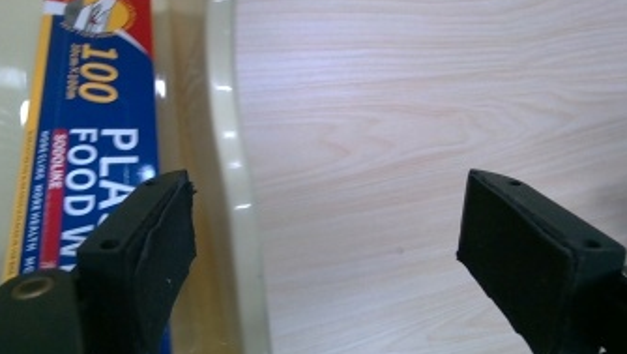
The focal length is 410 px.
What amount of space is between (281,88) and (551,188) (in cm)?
28.2

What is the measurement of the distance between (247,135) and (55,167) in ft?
0.498

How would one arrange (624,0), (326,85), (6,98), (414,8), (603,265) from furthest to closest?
1. (624,0)
2. (414,8)
3. (326,85)
4. (6,98)
5. (603,265)

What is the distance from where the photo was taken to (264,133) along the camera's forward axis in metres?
0.298

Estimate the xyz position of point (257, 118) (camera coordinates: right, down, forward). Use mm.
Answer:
(-42, -43, 296)

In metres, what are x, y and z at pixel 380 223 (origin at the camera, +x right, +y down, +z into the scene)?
(0.054, 0.038, 0.336)

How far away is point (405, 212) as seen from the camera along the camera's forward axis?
1.130ft

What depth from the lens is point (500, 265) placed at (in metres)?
0.089

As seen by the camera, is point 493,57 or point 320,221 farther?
point 493,57

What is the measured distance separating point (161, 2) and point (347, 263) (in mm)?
234

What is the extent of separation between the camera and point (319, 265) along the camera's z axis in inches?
12.52

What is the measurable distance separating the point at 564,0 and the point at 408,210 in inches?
10.15

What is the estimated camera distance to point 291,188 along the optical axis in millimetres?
308

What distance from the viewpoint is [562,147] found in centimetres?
40.7

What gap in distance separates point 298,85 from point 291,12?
54 millimetres

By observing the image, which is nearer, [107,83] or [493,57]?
[107,83]

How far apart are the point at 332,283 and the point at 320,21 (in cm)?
20.3

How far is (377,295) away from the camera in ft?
1.108

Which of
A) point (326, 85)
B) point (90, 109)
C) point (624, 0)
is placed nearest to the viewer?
point (90, 109)

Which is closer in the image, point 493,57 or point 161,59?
point 161,59

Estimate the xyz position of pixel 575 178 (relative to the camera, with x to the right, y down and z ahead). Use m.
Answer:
(0.257, 0.002, 0.415)

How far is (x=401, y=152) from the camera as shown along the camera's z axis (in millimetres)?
340

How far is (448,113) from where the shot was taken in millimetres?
355
